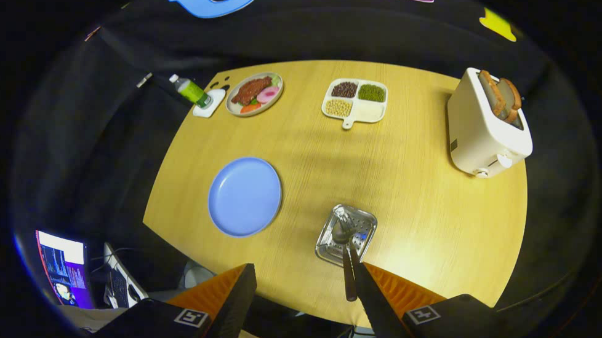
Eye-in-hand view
From the viewpoint of this photo, the point at <305, 224> is 0.395 m away.
Measured from the camera, the point at <470, 204> is 0.293 m away.
From the point at <470, 204> to the point at <416, 113> it is 0.270 m.
The point at <416, 113> appears at a camera distance of 0.418 m.
The point at <359, 316> sits 0.277 m from the camera.
In camera coordinates, the point at <455, 109> has a depth of 0.313 m.
The distance between the lens and the point at <350, 170> is 0.415 m.
